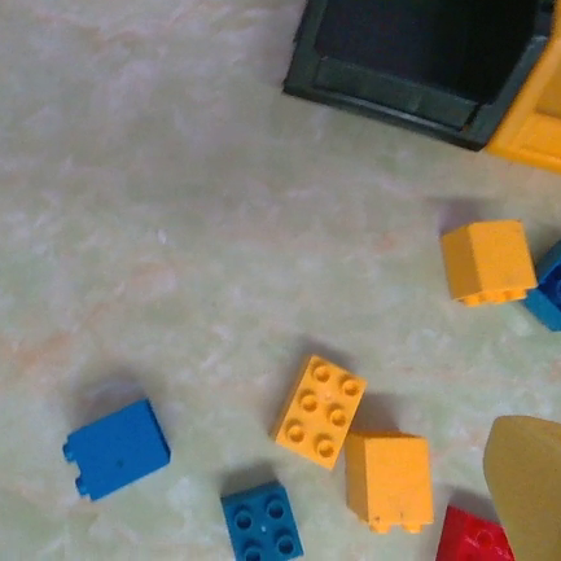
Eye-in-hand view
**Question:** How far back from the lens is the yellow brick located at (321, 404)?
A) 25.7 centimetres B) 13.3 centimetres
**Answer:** A

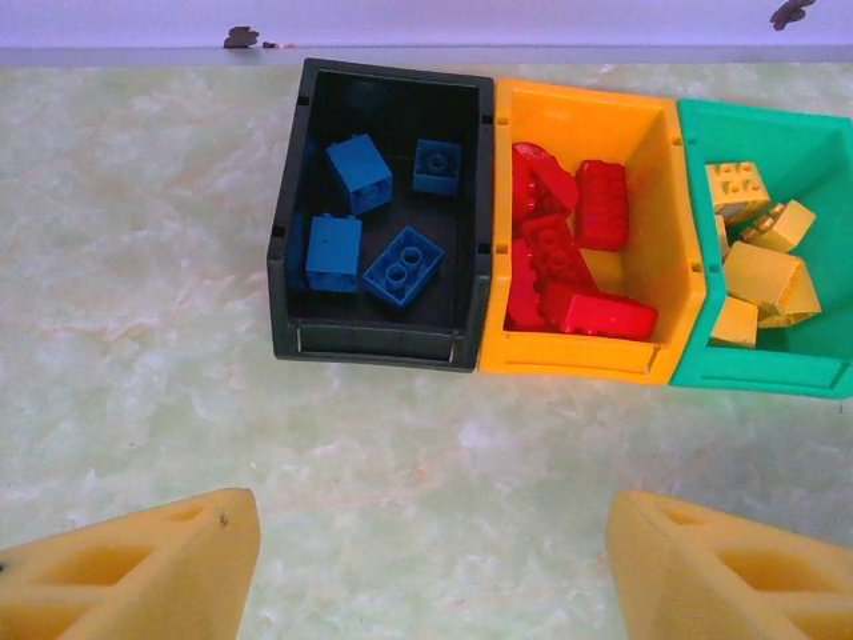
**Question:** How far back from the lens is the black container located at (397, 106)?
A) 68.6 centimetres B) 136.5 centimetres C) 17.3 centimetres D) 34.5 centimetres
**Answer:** D

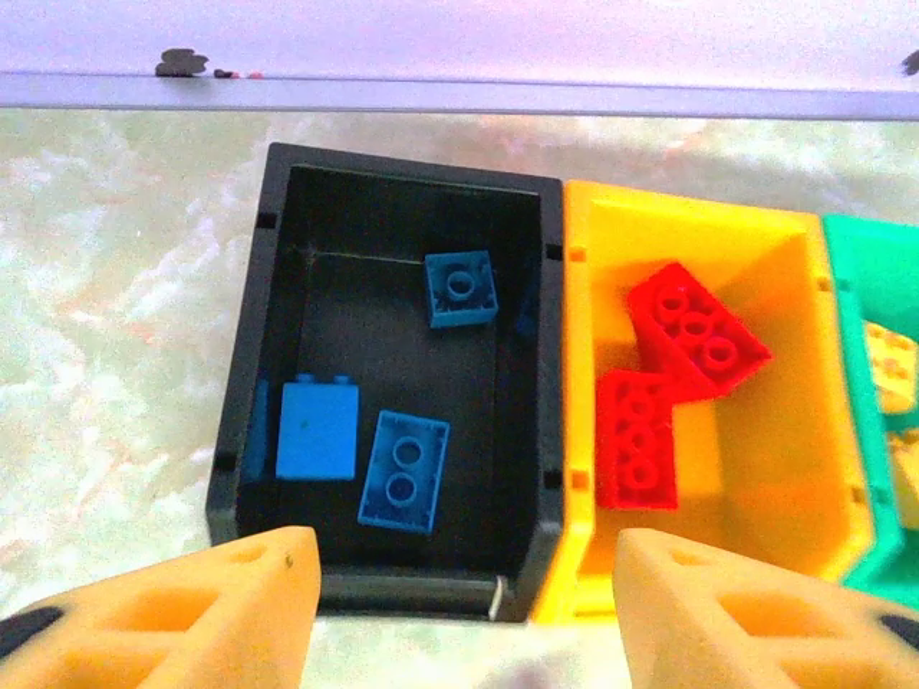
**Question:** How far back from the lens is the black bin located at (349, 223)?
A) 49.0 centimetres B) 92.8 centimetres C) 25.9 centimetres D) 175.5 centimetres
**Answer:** C

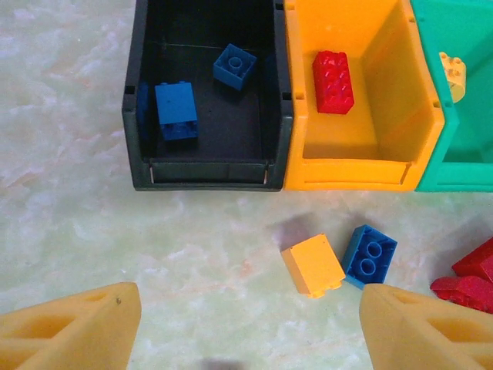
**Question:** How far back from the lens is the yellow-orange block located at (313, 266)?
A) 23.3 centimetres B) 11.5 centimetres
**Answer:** A

